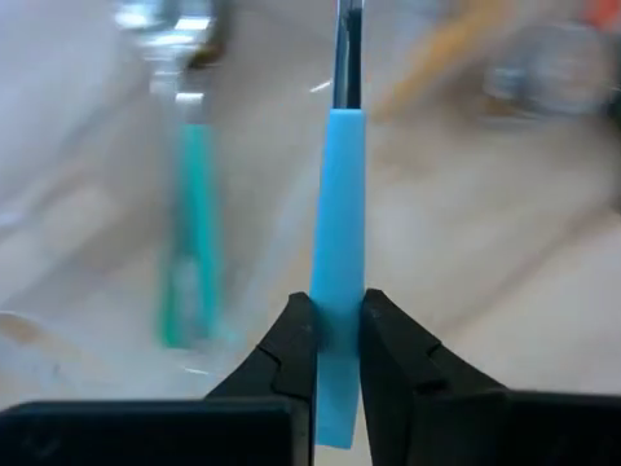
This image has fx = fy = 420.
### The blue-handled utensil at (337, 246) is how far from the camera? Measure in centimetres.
9.5 cm

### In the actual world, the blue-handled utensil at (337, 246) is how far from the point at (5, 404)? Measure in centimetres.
24.5 cm

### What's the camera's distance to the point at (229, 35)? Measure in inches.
8.5 in

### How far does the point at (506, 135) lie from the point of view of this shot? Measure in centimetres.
23.5 cm

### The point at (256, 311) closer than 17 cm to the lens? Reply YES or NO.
NO

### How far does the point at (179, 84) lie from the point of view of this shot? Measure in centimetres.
21.6 cm

